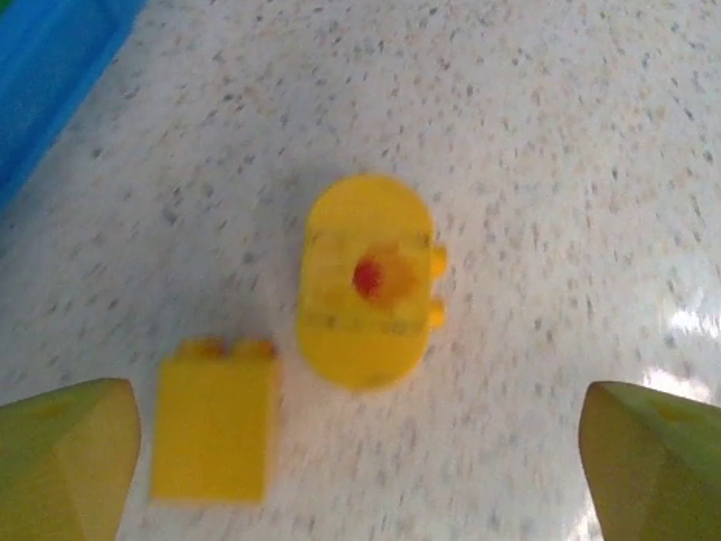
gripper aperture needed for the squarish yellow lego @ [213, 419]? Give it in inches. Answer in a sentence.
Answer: In reality, the squarish yellow lego @ [213, 419] is 1.3 inches wide.
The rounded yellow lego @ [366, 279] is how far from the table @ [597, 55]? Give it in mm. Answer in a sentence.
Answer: distance from the table @ [597, 55] to the rounded yellow lego @ [366, 279] is roughly 125 millimetres
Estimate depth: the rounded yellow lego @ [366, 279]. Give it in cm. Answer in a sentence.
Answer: The z-distance from the camera to the rounded yellow lego @ [366, 279] is 17.4 centimetres.
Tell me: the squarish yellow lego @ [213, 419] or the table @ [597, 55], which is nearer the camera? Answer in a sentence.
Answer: When the squarish yellow lego @ [213, 419] and the table @ [597, 55] are compared by distance to the camera, the closer is the squarish yellow lego.
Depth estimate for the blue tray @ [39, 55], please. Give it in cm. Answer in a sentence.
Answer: Seen from the camera, the blue tray @ [39, 55] lies at a depth of 17.0 centimetres.
